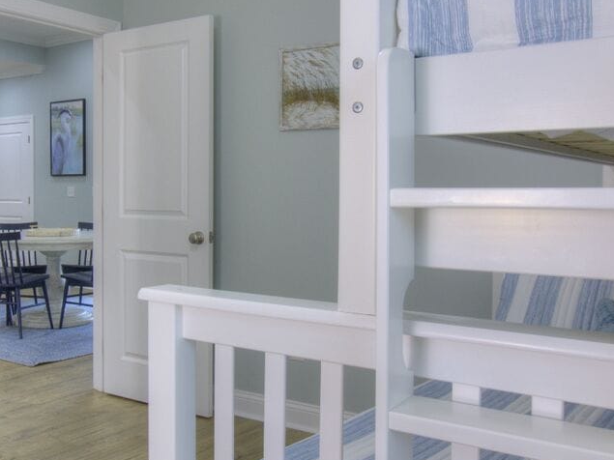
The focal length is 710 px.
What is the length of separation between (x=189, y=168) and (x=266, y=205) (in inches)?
17.6

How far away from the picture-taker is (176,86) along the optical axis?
3.51m

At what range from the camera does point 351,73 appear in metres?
1.00

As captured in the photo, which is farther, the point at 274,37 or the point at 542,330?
the point at 274,37

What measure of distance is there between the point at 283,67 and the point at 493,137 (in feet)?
7.19

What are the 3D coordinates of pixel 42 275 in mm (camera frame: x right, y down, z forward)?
(-2047, 352, 5204)

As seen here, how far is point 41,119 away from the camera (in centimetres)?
683

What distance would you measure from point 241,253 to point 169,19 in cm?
131

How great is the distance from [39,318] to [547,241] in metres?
5.67

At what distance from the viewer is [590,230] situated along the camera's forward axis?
854mm

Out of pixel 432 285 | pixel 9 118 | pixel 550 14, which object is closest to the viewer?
pixel 550 14

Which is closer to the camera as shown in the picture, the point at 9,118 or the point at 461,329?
the point at 461,329

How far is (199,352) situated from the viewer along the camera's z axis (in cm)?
340

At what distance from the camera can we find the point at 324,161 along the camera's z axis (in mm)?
3249

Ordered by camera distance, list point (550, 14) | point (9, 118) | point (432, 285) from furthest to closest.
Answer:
point (9, 118), point (432, 285), point (550, 14)

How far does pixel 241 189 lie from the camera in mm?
3479

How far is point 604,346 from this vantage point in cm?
87

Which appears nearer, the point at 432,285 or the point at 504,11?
the point at 504,11

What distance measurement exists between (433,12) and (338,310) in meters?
0.43

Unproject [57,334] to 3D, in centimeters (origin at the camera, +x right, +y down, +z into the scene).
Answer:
(-191, 80, 518)

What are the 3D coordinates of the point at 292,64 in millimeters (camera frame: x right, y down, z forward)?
(-87, -771, 3308)

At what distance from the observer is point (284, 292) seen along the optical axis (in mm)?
3394

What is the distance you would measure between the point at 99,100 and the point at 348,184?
10.0 ft
